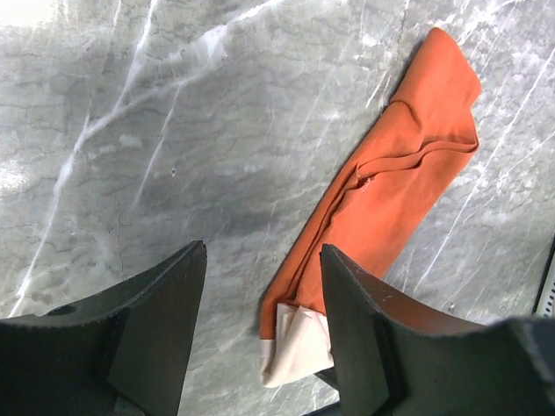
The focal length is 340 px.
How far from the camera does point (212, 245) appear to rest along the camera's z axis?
184mm

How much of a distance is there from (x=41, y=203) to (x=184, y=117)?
2.69 inches

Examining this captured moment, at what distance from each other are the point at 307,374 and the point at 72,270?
14.9cm

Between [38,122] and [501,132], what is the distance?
1.080 ft

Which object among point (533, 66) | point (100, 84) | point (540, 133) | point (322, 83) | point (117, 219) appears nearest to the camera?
point (100, 84)

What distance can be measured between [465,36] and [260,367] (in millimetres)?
266

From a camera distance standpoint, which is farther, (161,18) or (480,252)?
(480,252)

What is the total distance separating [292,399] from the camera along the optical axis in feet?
0.886

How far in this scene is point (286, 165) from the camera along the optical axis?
7.54 inches

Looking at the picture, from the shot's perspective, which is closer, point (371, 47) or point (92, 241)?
point (92, 241)

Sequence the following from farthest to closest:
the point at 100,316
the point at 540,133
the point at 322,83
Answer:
the point at 540,133, the point at 322,83, the point at 100,316

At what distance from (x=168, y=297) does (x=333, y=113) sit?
5.52 inches

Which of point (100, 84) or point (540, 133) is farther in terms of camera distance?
point (540, 133)

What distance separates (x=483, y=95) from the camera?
26.2cm

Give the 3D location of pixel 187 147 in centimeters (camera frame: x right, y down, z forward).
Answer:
(-4.2, -2.8, 16.0)

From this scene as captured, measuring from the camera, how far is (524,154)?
327 mm

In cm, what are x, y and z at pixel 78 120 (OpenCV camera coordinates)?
(-7.8, -3.4, 13.4)

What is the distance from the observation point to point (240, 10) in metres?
0.151

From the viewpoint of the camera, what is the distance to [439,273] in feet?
1.050

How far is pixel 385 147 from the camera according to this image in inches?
8.37

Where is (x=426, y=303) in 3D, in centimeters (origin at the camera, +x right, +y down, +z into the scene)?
(14.2, 9.1, 32.6)

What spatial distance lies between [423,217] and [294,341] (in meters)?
0.134

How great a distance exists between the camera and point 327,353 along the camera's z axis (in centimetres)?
21.7
